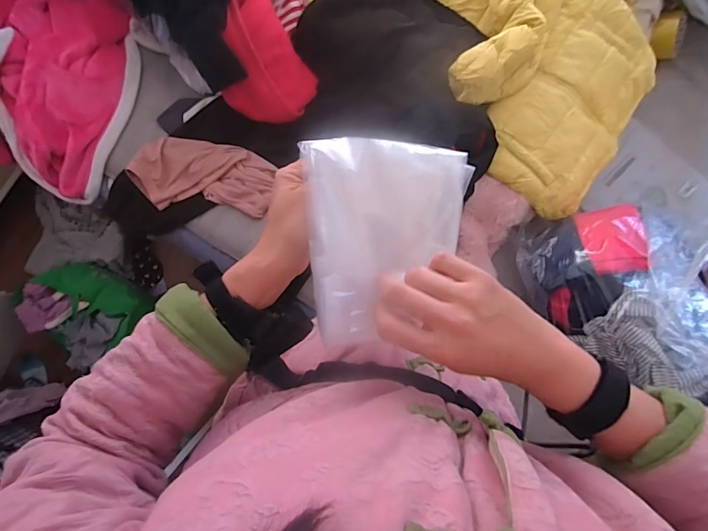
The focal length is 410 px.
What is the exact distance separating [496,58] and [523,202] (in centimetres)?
27.4

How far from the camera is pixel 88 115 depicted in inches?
35.49

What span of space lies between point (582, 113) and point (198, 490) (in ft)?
2.966

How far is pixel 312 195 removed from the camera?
0.352 meters

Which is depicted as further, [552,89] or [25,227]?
[25,227]

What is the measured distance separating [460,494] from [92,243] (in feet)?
4.846

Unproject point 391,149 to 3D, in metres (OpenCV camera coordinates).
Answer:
(0.032, -0.102, 0.370)

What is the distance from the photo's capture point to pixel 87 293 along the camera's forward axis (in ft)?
3.895

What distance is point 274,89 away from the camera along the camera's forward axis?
84.3cm

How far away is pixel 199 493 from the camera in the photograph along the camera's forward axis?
21.8 centimetres

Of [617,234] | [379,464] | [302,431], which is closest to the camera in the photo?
[379,464]

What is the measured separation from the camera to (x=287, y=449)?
0.254m

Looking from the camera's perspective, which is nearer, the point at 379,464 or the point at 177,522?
the point at 177,522

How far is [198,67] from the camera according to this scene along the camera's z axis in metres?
0.793

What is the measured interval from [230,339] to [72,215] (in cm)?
135.2

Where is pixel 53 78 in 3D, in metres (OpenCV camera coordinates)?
(-0.663, -0.411, 0.856)

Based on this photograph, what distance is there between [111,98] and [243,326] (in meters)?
0.848

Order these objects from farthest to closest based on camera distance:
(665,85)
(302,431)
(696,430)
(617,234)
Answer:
(665,85), (617,234), (696,430), (302,431)

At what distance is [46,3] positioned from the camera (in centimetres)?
83.3

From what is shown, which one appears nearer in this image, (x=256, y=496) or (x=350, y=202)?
(x=256, y=496)

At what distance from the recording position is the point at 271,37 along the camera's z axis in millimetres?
817

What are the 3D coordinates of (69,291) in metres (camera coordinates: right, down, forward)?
(-0.868, 0.079, 1.181)

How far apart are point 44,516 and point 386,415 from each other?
22.3cm
